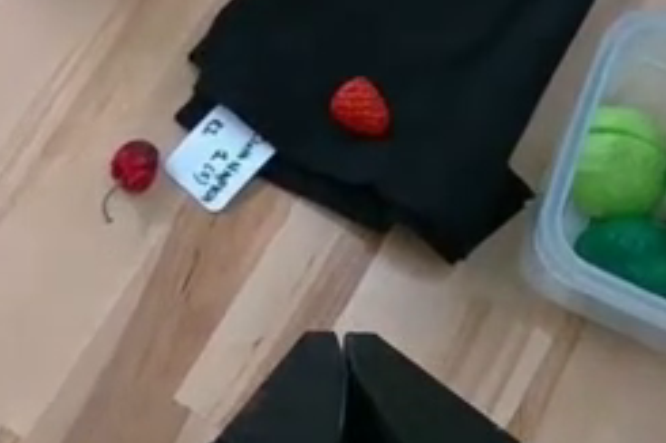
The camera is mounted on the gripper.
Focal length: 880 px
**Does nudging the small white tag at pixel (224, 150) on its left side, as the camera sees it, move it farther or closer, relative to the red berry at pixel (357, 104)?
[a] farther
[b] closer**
[b] closer

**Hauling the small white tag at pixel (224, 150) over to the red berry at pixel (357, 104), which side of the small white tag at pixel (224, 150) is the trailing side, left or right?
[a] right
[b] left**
[b] left

